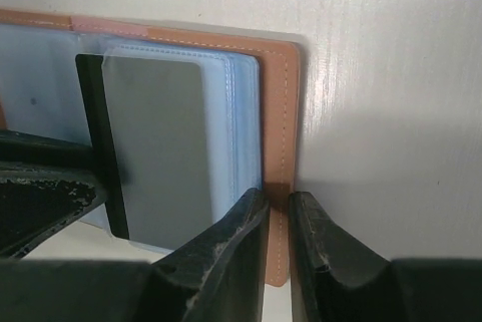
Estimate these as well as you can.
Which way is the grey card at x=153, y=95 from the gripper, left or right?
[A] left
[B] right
A
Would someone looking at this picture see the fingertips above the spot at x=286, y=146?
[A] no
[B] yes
A
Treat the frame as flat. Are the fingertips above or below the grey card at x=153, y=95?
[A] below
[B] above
A
